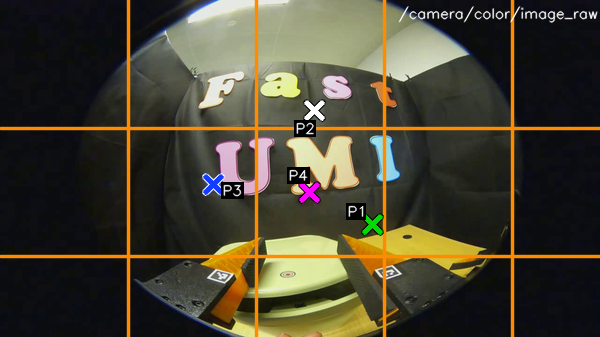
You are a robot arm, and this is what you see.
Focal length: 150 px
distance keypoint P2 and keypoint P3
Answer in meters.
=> 0.657
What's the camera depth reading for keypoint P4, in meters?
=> 0.675
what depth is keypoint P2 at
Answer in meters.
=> 0.716
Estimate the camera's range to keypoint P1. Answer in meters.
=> 0.707
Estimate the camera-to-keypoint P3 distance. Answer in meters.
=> 0.641
